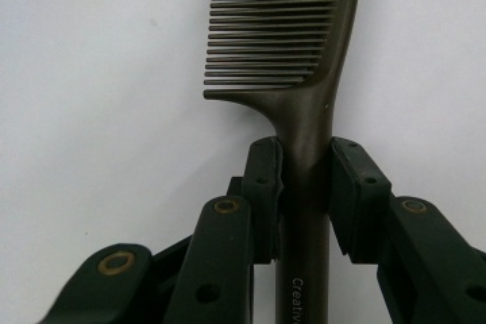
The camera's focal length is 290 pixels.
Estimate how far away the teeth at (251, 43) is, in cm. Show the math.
Physical size ≈ 3.7 cm
Endpoints: (208, 43), (324, 43)
Size in pixels = 324 - 208 = 116 px
Depth = focal length · physical size / size in pixels = 290 · 3.7 / 116 = 9.2 cm
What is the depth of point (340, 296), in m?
0.124
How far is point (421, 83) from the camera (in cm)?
12.2
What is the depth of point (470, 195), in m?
0.123
